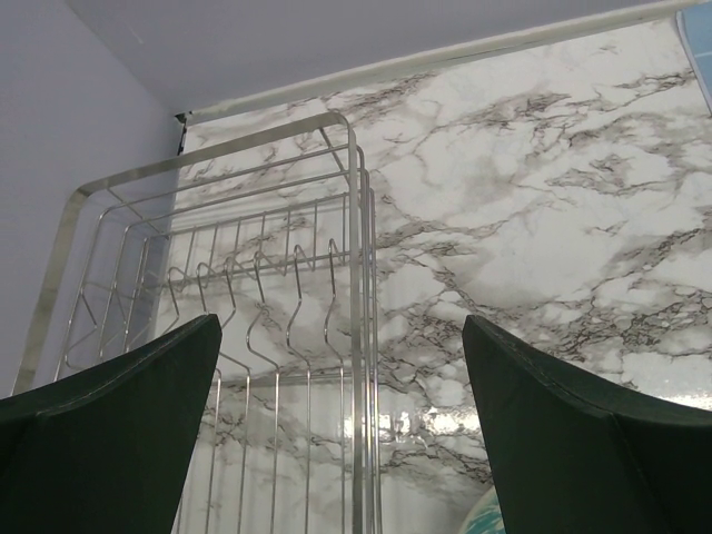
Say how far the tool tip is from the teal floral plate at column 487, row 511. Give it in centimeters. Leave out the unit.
21.9
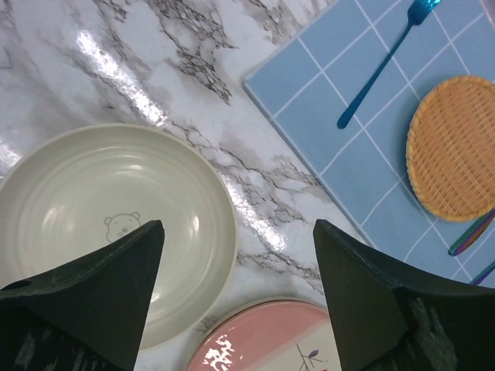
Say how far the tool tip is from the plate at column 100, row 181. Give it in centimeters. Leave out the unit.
17.5
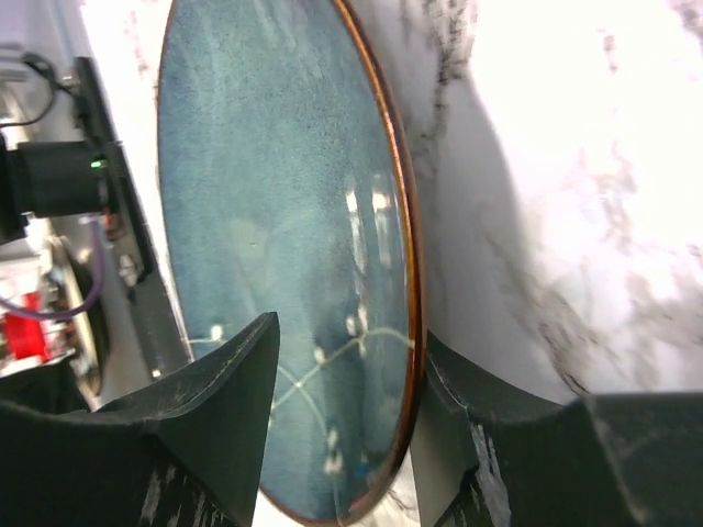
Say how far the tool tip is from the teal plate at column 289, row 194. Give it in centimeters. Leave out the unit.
5.9
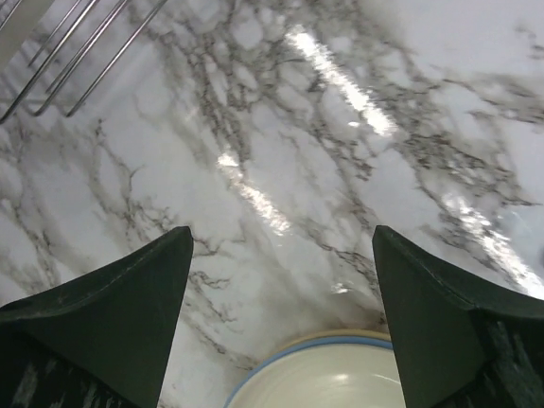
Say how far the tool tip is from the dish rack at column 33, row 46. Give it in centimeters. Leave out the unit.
31.2
